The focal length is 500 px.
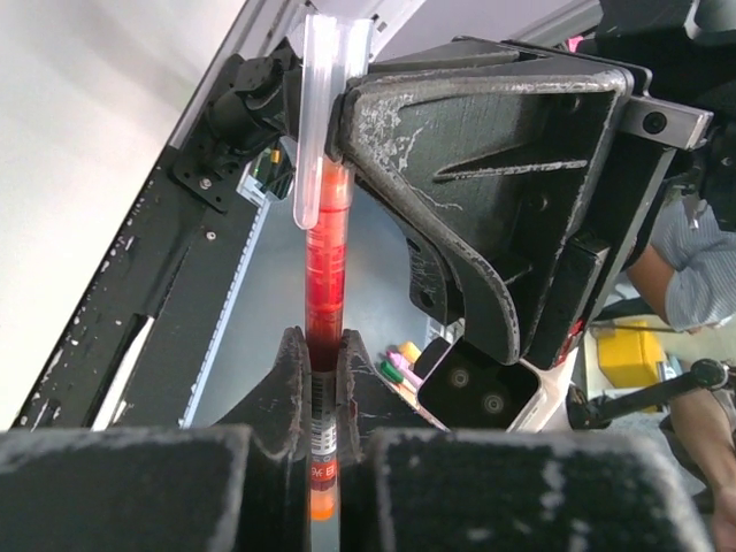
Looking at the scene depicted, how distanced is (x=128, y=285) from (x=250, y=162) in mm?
212

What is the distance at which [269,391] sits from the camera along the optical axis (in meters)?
0.09

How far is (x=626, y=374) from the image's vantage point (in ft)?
12.51

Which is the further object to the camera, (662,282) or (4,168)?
(662,282)

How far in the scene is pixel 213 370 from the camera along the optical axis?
46.2 centimetres

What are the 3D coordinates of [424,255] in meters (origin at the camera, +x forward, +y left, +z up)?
(0.158, -0.018, 0.006)

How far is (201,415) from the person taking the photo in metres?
0.44

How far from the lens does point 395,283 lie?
0.73m

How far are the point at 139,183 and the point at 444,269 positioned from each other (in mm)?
385

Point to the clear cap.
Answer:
(316, 128)

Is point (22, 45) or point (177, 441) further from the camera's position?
point (22, 45)

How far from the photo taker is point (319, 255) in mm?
119

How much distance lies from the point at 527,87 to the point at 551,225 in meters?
0.04

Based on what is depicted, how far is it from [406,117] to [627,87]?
0.219ft

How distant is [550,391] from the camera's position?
200mm

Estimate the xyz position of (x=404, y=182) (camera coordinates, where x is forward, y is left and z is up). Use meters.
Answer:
(0.117, -0.008, 0.022)

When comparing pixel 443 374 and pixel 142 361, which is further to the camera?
pixel 142 361

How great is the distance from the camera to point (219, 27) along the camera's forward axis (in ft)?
1.88

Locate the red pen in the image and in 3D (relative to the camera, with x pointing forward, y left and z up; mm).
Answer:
(326, 270), at (120, 10, 1)
